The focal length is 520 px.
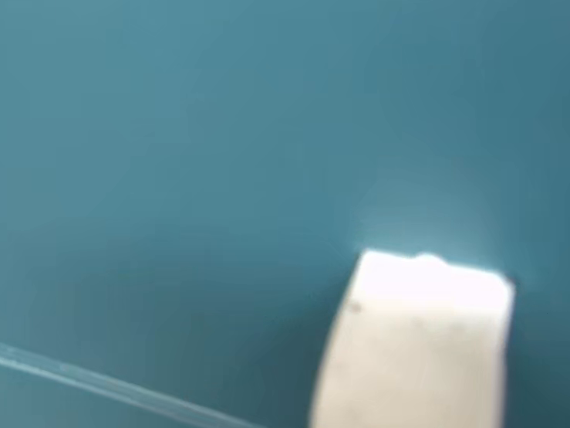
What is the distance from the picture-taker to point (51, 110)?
61mm

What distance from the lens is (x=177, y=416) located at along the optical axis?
0.088 m

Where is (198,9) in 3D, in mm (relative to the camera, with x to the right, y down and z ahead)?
(-9, -19, 53)

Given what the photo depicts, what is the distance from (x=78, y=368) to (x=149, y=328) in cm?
2.1

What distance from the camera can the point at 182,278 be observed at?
7.2cm

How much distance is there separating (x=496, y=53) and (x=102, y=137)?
0.039m

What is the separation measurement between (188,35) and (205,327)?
0.039 metres

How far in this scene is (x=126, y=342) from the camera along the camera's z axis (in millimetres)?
82

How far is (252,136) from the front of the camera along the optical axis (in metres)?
0.060

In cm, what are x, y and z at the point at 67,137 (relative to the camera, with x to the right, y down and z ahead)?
(-2.7, -0.9, 6.2)

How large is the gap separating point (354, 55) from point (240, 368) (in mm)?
45

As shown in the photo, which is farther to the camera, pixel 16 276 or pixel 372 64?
pixel 16 276

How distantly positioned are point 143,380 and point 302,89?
5.4 cm

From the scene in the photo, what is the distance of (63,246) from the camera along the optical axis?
0.239ft

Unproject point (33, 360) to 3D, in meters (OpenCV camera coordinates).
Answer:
(-0.047, 0.026, 0.090)

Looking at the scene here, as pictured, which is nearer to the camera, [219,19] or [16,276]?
[219,19]

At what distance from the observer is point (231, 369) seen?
0.080m

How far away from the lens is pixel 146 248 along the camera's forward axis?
70mm

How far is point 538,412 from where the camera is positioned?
73 mm
